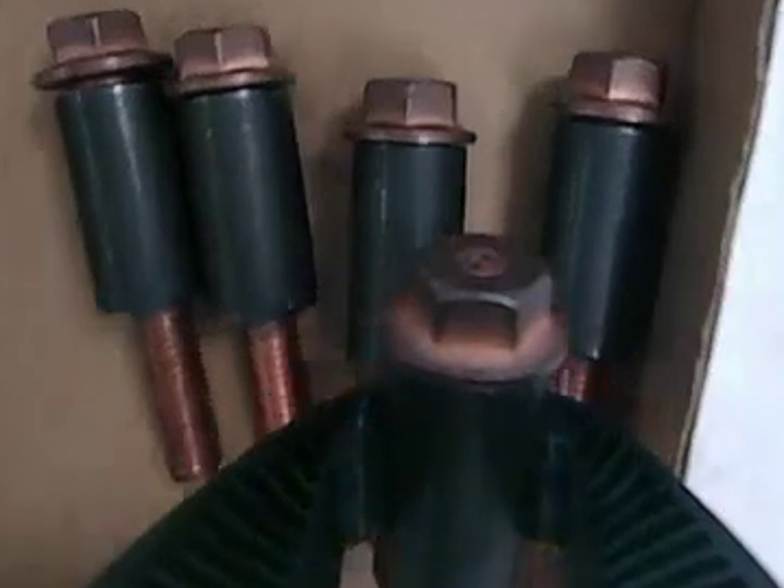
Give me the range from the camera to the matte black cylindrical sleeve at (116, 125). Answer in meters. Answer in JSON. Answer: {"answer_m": 0.152}
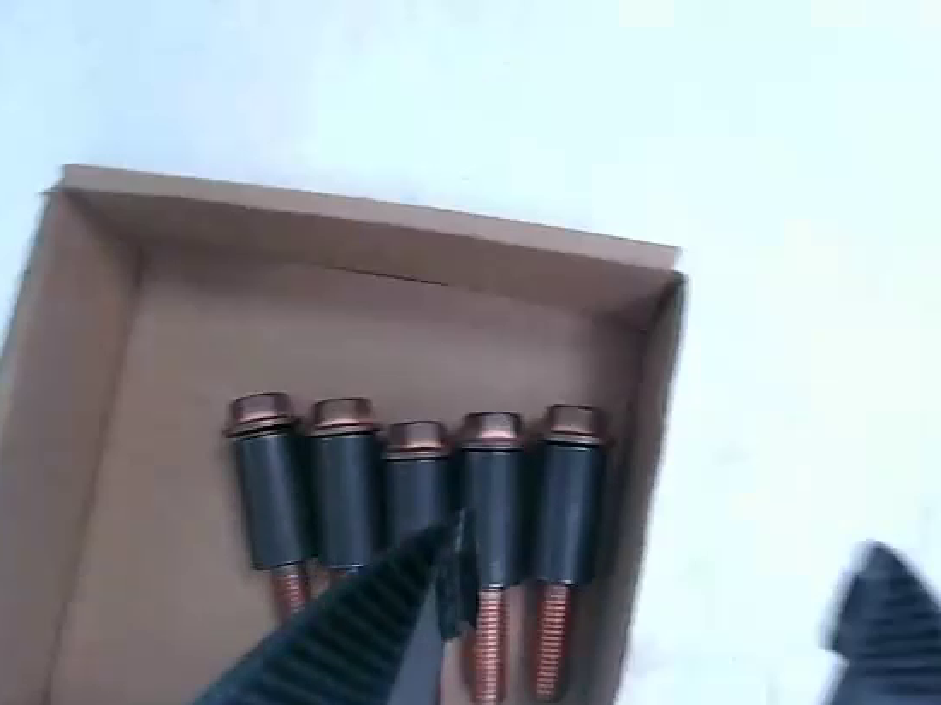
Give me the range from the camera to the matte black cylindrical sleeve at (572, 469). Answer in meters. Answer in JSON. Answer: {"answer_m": 0.192}
